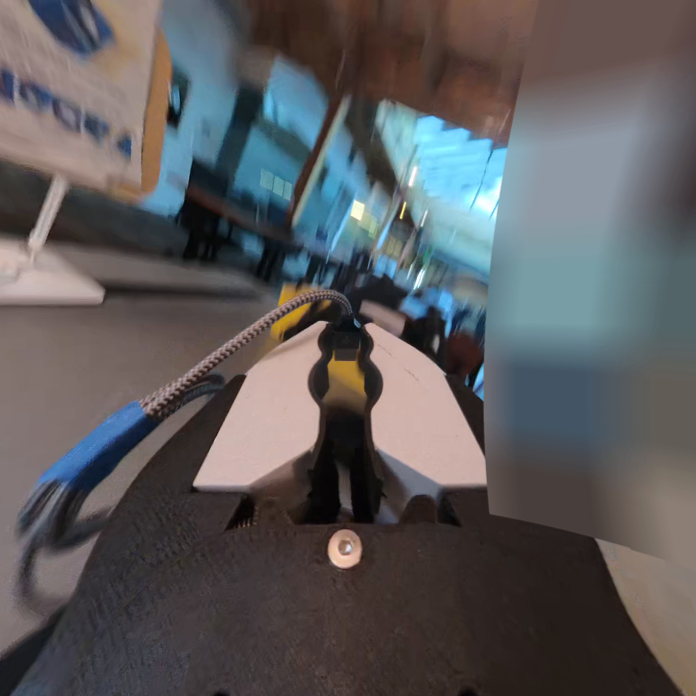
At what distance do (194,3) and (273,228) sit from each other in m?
3.280

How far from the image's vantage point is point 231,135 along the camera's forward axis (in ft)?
16.278

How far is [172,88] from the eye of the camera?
160.66 inches

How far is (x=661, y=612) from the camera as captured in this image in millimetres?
261

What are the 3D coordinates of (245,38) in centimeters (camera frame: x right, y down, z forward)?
(-156.9, -475.7, 449.0)

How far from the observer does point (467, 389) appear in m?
0.089

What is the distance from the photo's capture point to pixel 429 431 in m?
0.075

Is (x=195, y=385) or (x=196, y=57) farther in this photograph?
(x=196, y=57)

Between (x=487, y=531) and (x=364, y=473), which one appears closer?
(x=487, y=531)

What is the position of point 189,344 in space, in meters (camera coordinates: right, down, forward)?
(-0.235, -0.006, 0.432)

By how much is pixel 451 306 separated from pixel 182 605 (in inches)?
190.48

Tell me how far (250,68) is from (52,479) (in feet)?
21.249

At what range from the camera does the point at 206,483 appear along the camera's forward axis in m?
0.064

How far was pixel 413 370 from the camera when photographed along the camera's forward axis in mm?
96

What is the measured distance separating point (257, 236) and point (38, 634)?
9.880 feet

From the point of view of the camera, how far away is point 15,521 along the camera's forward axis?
0.566ft

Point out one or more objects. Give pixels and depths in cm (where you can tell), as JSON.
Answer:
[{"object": "braided cable", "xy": [226, 354]}, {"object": "blue wrap", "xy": [94, 448], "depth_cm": 7.7}, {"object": "small black connector", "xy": [344, 344], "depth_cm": 14.0}]

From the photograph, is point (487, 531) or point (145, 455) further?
point (145, 455)
